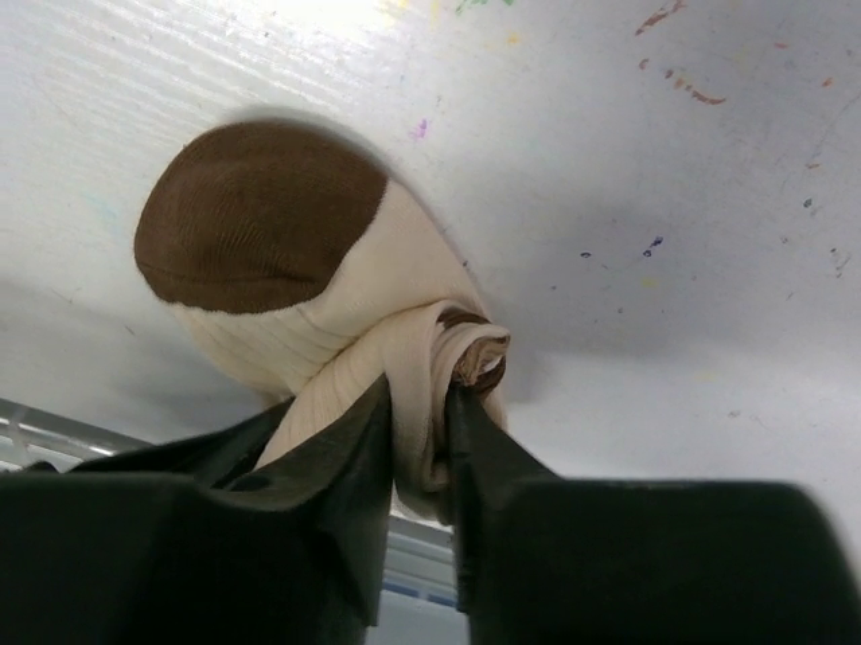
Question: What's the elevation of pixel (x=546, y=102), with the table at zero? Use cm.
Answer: about 0.0 cm

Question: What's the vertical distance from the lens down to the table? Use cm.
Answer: about 11.2 cm

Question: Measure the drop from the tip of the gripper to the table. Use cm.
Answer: about 1.9 cm

